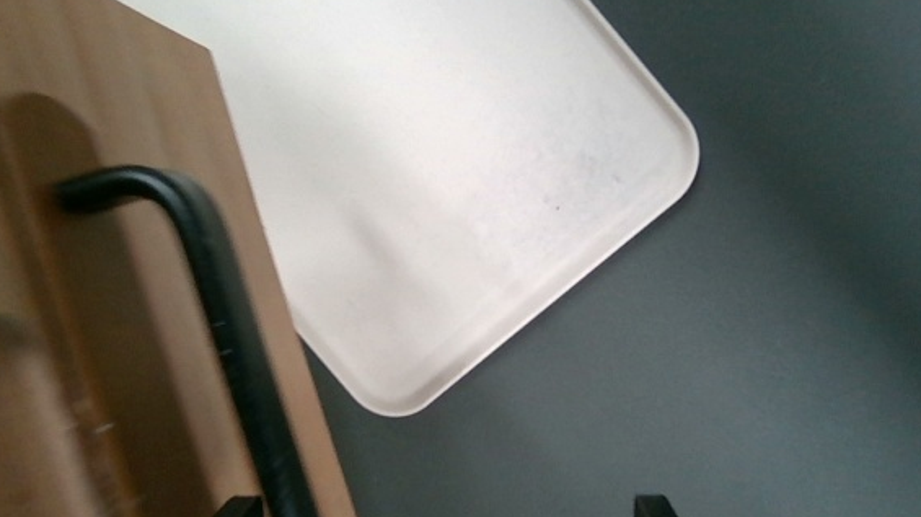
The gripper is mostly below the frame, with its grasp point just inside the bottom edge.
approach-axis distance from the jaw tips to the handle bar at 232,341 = 8 millimeters.
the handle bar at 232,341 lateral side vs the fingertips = Left.
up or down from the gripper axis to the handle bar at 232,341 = Up.
